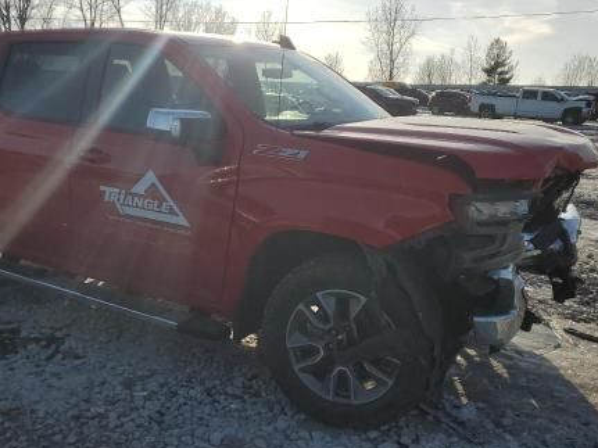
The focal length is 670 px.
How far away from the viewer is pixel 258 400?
3.75 meters

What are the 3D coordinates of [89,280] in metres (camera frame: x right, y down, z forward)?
(-1.65, 0.45, 5.16)

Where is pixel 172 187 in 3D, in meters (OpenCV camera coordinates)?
(-0.71, -0.20, 3.72)

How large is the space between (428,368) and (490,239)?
2.26ft

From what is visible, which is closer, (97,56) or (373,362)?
(373,362)

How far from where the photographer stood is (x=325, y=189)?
330 cm

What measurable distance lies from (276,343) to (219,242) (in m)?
0.63

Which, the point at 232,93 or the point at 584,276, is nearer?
the point at 232,93

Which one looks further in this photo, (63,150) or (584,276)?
(584,276)

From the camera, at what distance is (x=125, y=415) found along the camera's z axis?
344 cm

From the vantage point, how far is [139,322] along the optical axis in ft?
15.6

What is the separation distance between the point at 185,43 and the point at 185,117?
2.49 ft

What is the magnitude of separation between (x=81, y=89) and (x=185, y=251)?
136 centimetres

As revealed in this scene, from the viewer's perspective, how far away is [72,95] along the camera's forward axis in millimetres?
4253

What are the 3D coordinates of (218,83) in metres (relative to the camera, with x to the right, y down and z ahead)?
(-0.45, -0.79, 3.71)

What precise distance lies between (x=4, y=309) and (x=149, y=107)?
6.73ft

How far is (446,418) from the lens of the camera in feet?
12.0

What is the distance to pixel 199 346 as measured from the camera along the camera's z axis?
443cm

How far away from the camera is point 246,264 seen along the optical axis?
3.59 m

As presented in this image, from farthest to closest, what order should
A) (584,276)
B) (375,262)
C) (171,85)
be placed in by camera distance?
(584,276), (171,85), (375,262)

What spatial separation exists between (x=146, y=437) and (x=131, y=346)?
46.2 inches

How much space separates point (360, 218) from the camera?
3220 mm

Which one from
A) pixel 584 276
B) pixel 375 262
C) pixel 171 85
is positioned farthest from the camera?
pixel 584 276
